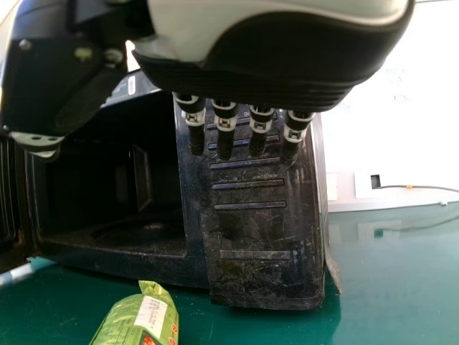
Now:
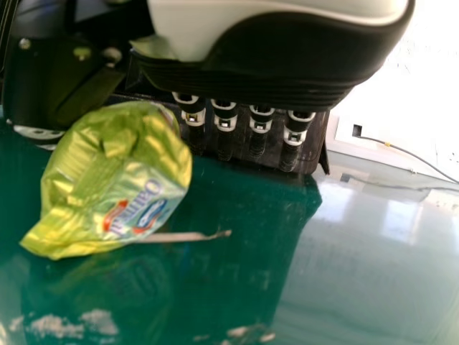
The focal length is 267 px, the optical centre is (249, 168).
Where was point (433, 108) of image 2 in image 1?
[444, 133]
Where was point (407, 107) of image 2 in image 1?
[418, 142]
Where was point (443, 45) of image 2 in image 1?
[434, 65]
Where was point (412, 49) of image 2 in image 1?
[405, 81]
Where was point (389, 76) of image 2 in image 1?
[391, 117]
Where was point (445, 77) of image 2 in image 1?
[446, 97]
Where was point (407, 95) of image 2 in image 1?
[414, 130]
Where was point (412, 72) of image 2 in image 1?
[412, 105]
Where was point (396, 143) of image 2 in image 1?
[418, 181]
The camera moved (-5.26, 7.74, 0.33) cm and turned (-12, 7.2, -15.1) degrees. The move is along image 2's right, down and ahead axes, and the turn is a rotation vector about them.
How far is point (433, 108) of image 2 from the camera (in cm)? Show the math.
Same point in image 1: (444, 133)
Lens distortion: too large to triangulate
Estimated depth ~ 65.7 cm
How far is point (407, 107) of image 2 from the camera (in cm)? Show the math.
Same point in image 1: (418, 142)
Lens distortion: too large to triangulate
Estimated depth ~ 68.1 cm
